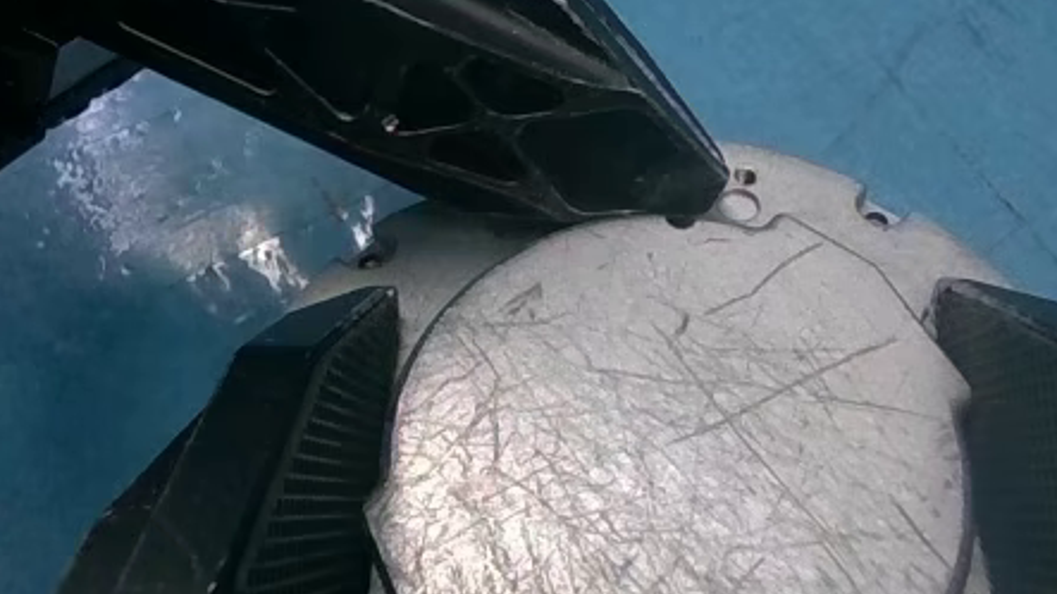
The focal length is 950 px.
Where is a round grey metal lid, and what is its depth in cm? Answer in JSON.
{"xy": [669, 516], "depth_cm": 8.5}
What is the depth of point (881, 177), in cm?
17.1
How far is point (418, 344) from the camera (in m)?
0.097
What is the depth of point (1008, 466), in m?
0.086
